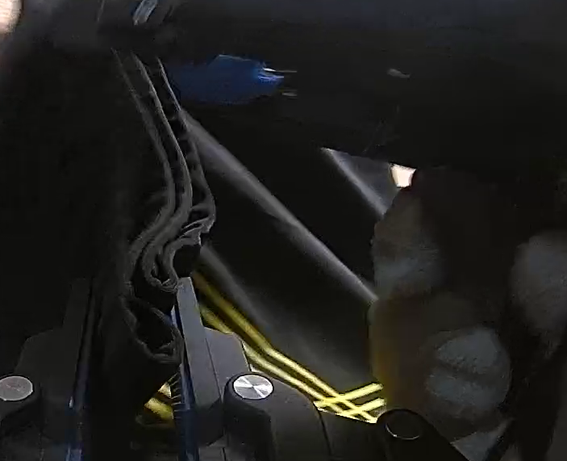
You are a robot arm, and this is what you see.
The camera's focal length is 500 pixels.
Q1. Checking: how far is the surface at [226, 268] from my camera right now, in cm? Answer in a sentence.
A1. Measured from the camera, the surface at [226, 268] is 20.3 centimeters away.

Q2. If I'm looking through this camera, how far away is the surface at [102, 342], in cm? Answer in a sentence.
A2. The range from the camera to the surface at [102, 342] is 9.8 centimeters.

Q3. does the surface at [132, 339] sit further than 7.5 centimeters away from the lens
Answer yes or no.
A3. yes

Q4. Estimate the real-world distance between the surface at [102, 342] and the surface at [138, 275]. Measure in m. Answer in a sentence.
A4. The actual distance between the surface at [102, 342] and the surface at [138, 275] is close to 0.018 meters.

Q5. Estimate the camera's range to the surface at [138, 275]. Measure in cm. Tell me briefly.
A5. The surface at [138, 275] is at a depth of 10.9 centimeters.

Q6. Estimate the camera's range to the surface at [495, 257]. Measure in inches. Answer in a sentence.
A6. The distance between the lens and the surface at [495, 257] is 4.4 inches.

